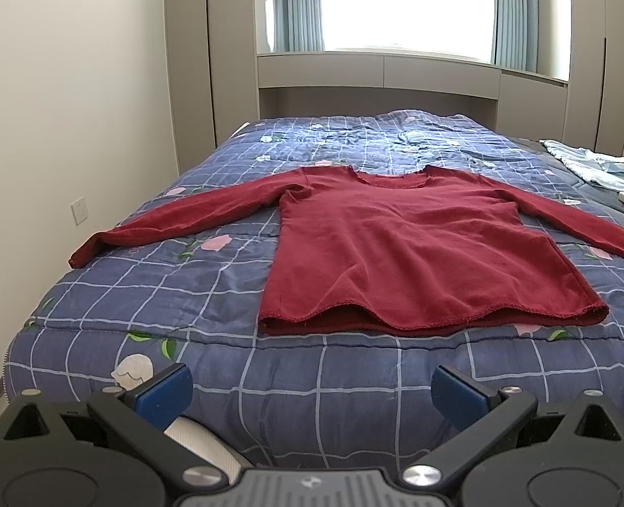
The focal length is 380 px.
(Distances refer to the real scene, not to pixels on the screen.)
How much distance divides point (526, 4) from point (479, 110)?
0.998m

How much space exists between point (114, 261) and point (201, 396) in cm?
28.6

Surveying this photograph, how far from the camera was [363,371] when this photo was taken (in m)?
0.303

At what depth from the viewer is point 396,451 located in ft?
0.862

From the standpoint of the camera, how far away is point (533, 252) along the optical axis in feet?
1.420

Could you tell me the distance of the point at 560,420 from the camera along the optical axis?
7.6cm

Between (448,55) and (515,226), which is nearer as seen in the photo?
(515,226)

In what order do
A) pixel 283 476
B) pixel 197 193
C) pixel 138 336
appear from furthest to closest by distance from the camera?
pixel 197 193 > pixel 138 336 > pixel 283 476

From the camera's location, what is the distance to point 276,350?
0.333 meters

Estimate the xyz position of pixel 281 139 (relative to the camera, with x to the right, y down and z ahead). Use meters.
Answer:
(-0.098, -0.364, 1.153)

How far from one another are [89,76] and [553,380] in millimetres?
1776

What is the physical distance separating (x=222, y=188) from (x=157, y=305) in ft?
1.128

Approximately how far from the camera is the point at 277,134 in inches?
47.27

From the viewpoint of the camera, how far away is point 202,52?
1.874m

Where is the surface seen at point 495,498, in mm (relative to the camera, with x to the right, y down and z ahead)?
(31, 40, 47)

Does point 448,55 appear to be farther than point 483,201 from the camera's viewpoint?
Yes

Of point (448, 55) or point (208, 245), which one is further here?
point (448, 55)

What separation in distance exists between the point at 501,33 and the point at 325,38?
3.957 ft

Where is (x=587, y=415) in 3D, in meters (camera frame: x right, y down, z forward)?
(0.073, 0.041, 0.072)

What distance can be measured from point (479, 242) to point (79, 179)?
1.482 meters

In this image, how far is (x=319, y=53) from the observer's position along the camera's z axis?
1855mm

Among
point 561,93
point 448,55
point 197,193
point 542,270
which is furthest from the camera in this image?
point 448,55

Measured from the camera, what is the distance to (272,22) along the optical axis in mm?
2110
